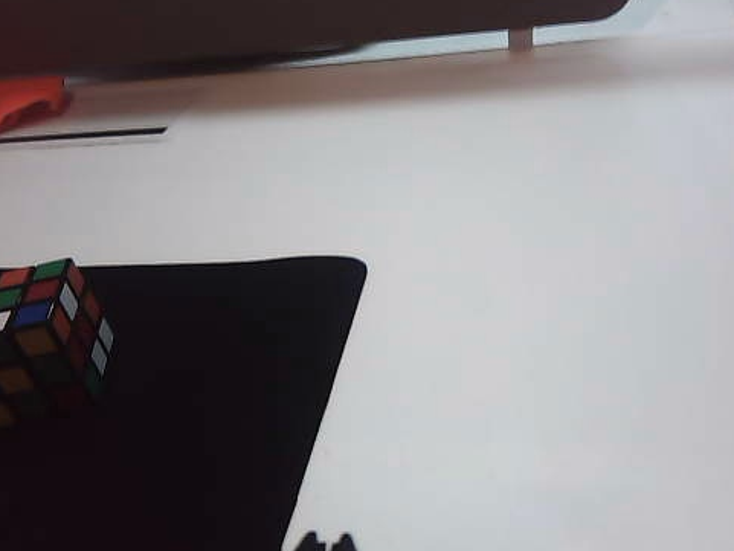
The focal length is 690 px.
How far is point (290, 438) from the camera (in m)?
0.323
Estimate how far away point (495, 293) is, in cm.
39.2
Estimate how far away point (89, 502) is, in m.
0.311
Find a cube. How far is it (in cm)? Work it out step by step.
Position in the image: (23, 338)
Opposite edges: (6, 272), (42, 414)
Apparent span = sqrt((42 - 6)**2 + (414 - 272)**2) = 146 px
Real span ~ 7.6 cm
Depth = focal length * real span / apparent span = 690 * 7.6 / 146 = 35.9 cm
